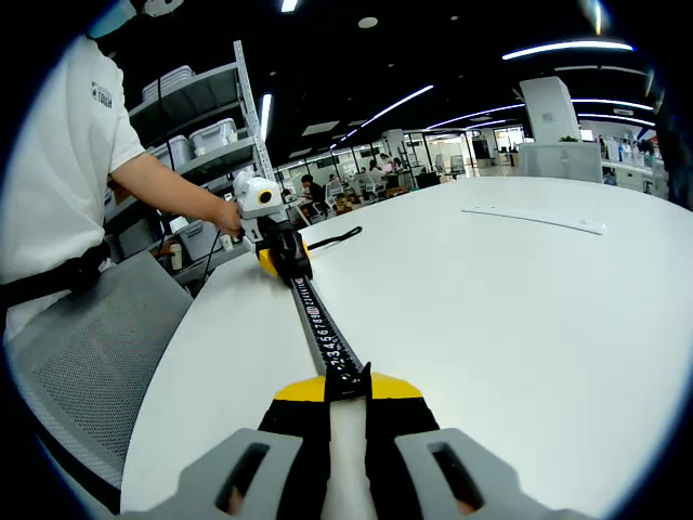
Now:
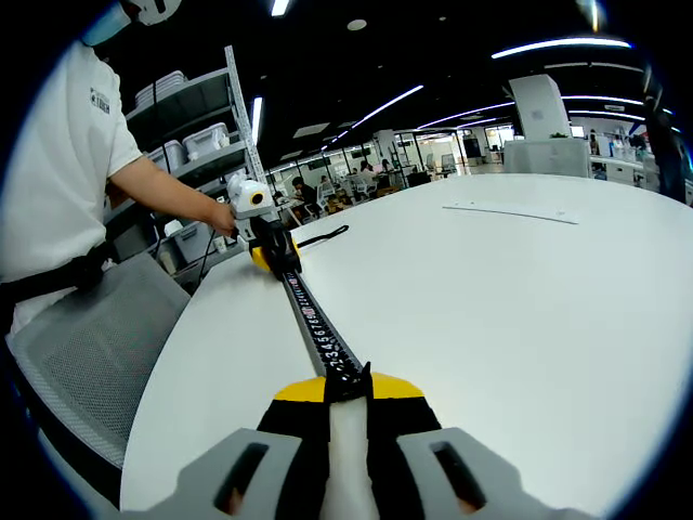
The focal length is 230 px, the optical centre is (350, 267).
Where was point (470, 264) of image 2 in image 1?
[491, 275]
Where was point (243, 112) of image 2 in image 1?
[251, 107]
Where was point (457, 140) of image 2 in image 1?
[466, 141]
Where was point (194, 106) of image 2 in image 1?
[202, 101]
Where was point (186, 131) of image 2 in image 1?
[193, 127]
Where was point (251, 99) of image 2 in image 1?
[260, 95]
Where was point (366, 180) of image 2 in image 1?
[375, 179]
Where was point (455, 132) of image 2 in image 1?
[464, 133]
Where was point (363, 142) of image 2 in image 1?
[372, 141]
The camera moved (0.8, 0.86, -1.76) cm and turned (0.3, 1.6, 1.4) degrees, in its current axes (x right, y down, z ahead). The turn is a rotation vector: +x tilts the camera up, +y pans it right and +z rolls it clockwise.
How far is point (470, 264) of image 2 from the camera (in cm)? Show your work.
Match in image 1: (491, 275)
Lens distortion: too large to triangulate
Depth by eye ≈ 21.5 cm
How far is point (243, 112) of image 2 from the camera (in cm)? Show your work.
Match in image 1: (251, 107)
Lens distortion: too large to triangulate
Depth by eye ≈ 92.0 cm
